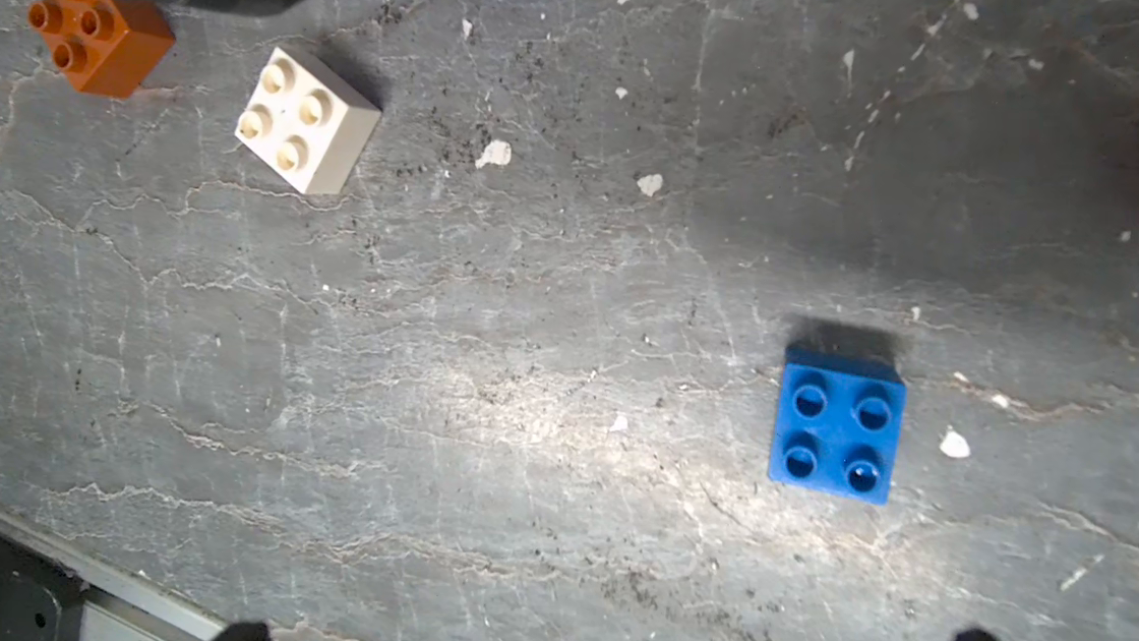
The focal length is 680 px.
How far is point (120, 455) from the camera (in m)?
0.271
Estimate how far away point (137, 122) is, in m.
0.254
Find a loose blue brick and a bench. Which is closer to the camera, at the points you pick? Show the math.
Loose blue brick: at (837, 426), depth: about 18.3 cm
Bench: at (415, 313), depth: about 23.3 cm
Depths: 18.3 < 23.3
Answer: loose blue brick
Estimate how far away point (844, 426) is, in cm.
18.2
